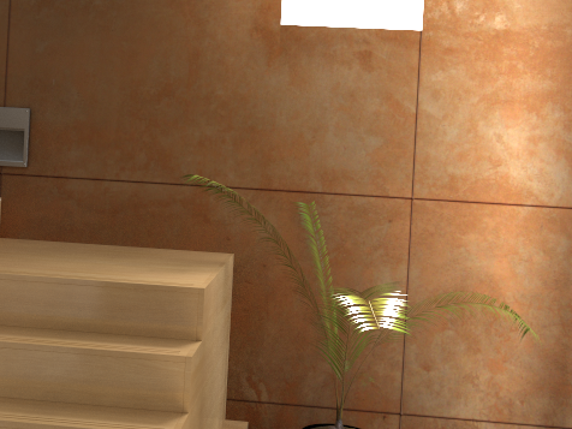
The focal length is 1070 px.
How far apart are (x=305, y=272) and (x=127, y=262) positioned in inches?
33.4

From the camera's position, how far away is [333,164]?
4588 mm

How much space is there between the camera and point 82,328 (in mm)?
3679

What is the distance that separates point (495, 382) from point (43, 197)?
2.09m

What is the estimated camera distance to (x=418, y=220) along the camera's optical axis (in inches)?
181

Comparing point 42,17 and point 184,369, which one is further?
point 42,17

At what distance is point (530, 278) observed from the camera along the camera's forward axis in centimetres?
458

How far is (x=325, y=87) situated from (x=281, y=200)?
0.52 meters

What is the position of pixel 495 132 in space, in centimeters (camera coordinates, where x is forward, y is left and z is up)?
(454, -88, 35)

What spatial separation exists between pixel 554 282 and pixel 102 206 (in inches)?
76.7

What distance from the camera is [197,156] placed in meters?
4.61

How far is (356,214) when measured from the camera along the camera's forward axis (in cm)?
460

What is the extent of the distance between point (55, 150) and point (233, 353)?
46.5 inches

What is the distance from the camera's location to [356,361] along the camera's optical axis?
183 inches

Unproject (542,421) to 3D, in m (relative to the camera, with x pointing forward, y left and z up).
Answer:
(4.63, -1.07, -0.86)

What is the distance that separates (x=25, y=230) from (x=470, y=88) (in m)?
2.03

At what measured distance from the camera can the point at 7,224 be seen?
4.68m

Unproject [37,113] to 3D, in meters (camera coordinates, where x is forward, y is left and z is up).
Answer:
(4.64, 1.10, 0.44)

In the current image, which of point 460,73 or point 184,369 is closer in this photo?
point 184,369

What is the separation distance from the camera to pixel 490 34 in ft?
14.8
